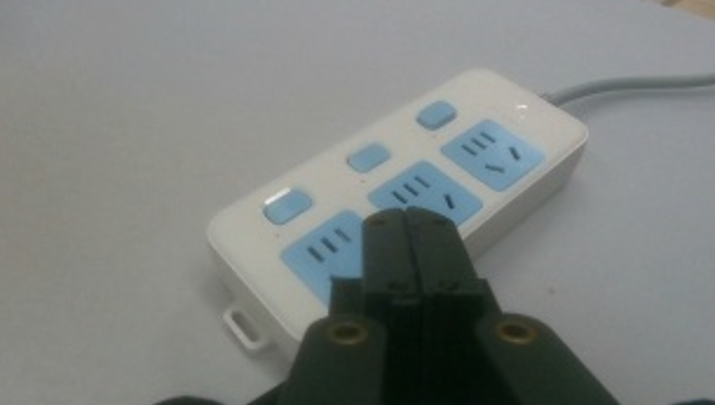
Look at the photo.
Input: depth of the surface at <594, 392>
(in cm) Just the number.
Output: 5.9
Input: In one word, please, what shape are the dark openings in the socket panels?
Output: Slots
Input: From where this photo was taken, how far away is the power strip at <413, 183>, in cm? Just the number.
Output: 20.8
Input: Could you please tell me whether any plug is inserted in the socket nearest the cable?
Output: No, the socket nearest the cable is empty.
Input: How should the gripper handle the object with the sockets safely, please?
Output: Please grip it gently by the sides of its casing, keeping the jaws out of the socket openings and avoiding pulling on the cable.
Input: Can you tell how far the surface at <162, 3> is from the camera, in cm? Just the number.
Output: 35.3
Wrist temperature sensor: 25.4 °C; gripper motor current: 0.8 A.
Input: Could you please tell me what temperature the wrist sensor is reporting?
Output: The wrist temperature sensor is reporting 25.4 °C.
